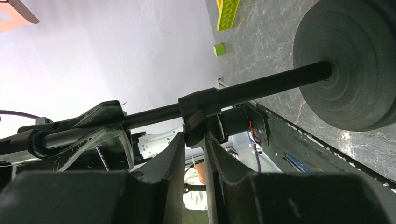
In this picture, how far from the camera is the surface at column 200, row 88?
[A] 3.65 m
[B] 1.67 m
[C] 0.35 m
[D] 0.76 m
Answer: D
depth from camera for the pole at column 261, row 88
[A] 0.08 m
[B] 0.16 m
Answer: B
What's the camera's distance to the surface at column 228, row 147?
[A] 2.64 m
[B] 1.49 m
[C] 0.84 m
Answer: C
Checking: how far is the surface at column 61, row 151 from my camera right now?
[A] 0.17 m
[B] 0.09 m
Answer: A
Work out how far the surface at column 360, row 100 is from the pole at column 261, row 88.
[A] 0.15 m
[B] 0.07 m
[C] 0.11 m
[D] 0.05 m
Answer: B
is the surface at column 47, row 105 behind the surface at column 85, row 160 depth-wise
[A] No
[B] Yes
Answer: B
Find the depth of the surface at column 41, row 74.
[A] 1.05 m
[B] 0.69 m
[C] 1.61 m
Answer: B
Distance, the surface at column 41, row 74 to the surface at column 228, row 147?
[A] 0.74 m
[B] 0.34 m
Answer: A
